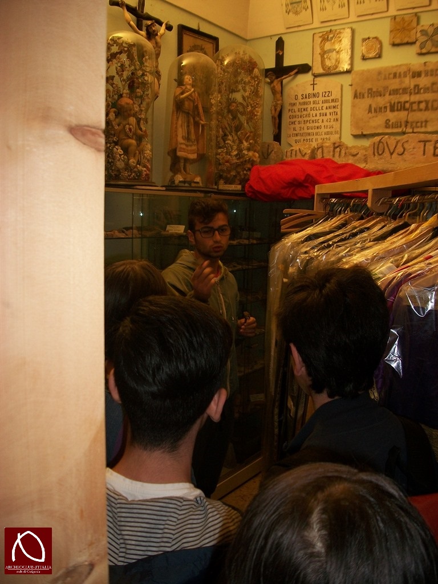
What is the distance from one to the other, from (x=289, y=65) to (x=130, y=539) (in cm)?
401

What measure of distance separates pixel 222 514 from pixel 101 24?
769 mm

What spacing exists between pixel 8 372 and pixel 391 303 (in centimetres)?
105

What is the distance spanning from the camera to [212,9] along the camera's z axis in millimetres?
3834

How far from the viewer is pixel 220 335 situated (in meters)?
0.99

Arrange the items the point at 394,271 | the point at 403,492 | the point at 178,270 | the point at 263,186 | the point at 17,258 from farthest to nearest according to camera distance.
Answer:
the point at 263,186 → the point at 178,270 → the point at 394,271 → the point at 403,492 → the point at 17,258

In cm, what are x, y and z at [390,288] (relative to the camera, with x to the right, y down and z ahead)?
(43, -1, 128)

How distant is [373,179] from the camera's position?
72.5 inches

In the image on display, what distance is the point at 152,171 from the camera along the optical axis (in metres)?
3.46

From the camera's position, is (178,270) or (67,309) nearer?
(67,309)

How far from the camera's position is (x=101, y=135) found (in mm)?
406

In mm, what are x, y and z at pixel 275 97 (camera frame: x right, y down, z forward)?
(460, -1573, 4129)

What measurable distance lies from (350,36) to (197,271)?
2522 millimetres

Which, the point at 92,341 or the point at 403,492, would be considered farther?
the point at 403,492

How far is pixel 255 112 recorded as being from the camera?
3555mm

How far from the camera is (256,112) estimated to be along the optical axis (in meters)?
3.56

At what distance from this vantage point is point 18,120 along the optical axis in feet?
1.25

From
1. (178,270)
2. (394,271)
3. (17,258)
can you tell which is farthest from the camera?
(178,270)

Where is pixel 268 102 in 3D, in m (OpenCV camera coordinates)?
(0.41, -1.59, 4.29)

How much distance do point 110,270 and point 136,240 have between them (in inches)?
49.3

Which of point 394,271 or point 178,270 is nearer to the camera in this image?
point 394,271

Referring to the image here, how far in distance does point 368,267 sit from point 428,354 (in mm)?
365

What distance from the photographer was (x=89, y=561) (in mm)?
427
